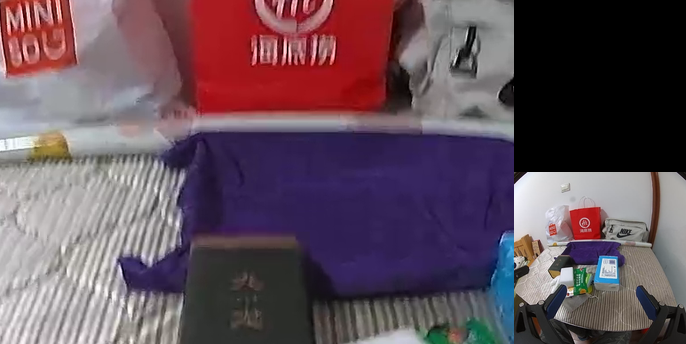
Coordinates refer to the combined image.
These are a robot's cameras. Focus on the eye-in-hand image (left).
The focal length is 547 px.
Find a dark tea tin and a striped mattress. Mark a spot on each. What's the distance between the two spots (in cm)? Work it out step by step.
Dark tea tin: at (247, 333), depth ≈ 30.6 cm
Striped mattress: at (14, 311), depth ≈ 38.8 cm
Offset in the image plane ≈ 20.2 cm
Depth offset = 38.8 - 30.6 = 8.2 cm
Distance = √(offset in the image plane² + depth offset²) = √(20.2² + 8.2²) = 21.8 cm
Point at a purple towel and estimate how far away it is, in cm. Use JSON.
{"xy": [369, 200], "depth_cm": 51.6}
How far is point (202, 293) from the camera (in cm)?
32.9
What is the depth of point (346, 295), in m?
0.412
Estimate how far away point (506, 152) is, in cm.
55.9
